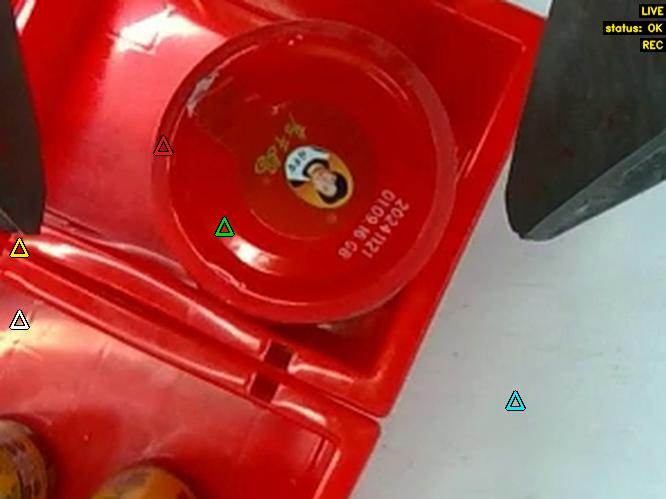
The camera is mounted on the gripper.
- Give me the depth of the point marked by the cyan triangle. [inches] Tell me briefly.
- 12.8 inches from the camera.
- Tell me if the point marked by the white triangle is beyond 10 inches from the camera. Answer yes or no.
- Yes.
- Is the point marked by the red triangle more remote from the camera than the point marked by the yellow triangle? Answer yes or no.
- No.
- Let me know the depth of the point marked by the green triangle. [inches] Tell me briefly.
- The depth is 7.5 inches.
